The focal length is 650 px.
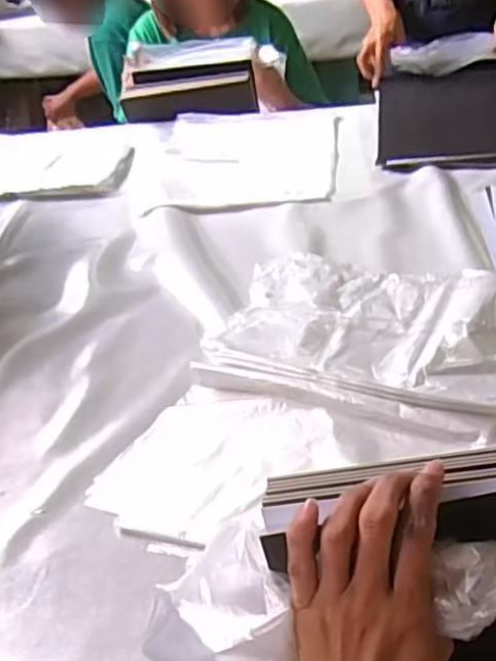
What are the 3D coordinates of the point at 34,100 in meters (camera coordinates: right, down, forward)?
(-0.713, -0.755, 2.611)

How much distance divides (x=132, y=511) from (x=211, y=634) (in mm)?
249

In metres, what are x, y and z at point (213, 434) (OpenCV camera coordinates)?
(-0.032, 0.104, 0.642)

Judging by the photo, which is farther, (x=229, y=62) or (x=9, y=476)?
(x=229, y=62)

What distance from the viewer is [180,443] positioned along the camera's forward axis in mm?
640

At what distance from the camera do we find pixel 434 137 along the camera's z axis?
1125 mm

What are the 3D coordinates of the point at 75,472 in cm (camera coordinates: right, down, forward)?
(-16.1, 13.8, 63.3)

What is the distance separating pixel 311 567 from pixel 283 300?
512mm

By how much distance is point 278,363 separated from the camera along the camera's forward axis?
2.259 ft

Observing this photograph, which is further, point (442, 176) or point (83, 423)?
point (442, 176)

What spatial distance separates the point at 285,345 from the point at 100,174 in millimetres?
647

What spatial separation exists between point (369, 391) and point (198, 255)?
0.397 meters

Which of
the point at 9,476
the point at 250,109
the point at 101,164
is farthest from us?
the point at 250,109

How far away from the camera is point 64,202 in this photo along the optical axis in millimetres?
1177

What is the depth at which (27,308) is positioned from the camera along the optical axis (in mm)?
923

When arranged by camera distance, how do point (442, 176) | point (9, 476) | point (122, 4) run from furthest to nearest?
point (122, 4) > point (442, 176) > point (9, 476)

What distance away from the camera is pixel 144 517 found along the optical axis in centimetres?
56.3

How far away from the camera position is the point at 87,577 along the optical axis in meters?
0.524

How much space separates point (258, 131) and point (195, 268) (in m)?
0.489

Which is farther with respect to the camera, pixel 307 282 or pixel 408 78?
pixel 408 78

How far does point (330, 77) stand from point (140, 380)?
2268 mm

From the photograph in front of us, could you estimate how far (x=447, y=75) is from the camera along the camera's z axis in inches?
51.10

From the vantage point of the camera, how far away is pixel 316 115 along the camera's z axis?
52.58 inches
